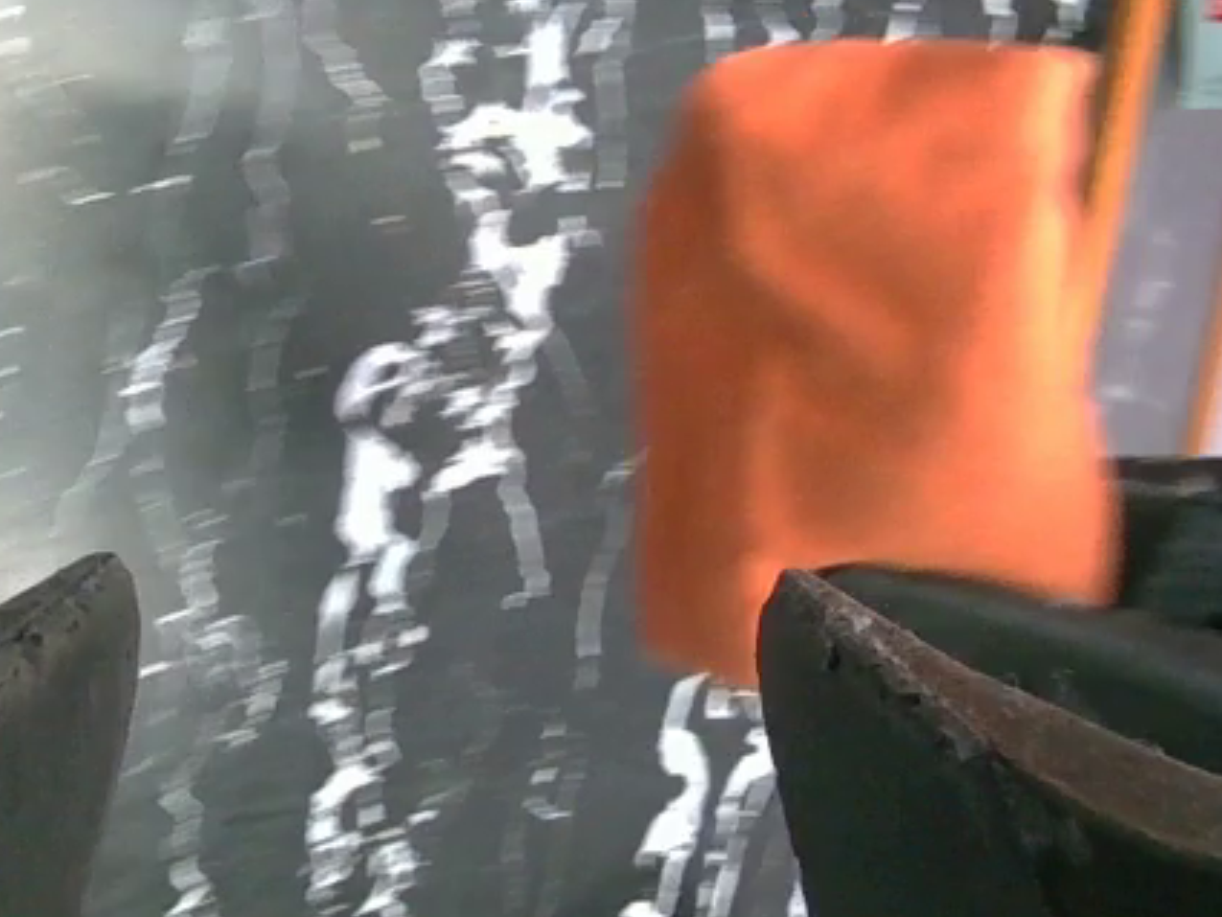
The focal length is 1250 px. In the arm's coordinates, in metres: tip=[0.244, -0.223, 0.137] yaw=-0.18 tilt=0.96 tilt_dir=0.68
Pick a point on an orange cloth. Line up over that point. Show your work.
Orange cloth: pixel (869, 429)
Spot straight below the gripper: (16, 438)
Gap right in the image ≈ 0.066 m
Gap up in the image ≈ 0.013 m
Image right, in the arm's axes = (cos(yaw), sin(yaw)) = (cos(-0.18), sin(-0.18)) = (0.984, -0.179)
Image up, in the arm's axes = (-sin(yaw), cos(yaw)) = (0.179, 0.984)
Move = gap right × image right + gap up × image up = 0.066 × (0.984, -0.179) + 0.013 × (0.179, 0.984) = (0.067, 0.001) m
New position = tip + move = (0.244, -0.223) + (0.067, 0.001) = (0.311, -0.222) m
Distance to move = √(0.067² + 0.001²) = 0.067 m
Lined up before the move (within 0.02 m)? 0.067 ≥ 0.02, so no
